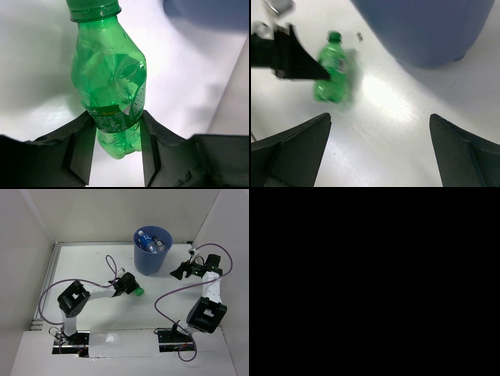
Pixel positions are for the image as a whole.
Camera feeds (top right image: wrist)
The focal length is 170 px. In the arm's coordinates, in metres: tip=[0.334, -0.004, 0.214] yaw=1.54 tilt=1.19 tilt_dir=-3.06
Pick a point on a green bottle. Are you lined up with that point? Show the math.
Green bottle: pixel (331, 76)
Where the gripper would land, going straight down: (412, 135)
Gap right in the image ≈ -0.152 m
Gap up in the image ≈ 0.114 m
Image right, in the arm's axes = (cos(yaw), sin(yaw)) = (cos(1.54), sin(1.54)) = (0.031, 1.000)
Image up, in the arm's axes = (-sin(yaw), cos(yaw)) = (-1.000, 0.031)
Move = gap right × image right + gap up × image up = -0.152 × (0.031, 1.000) + 0.114 × (-1.000, 0.031) = (-0.119, -0.148) m
Goal = tip + move = (0.334, -0.004) + (-0.119, -0.148) = (0.215, -0.152) m
Length of the move = √((-0.119)² + (-0.148)²) = 0.190 m
Lined up (within 0.02 m)? 0.190 ≥ 0.02, so no
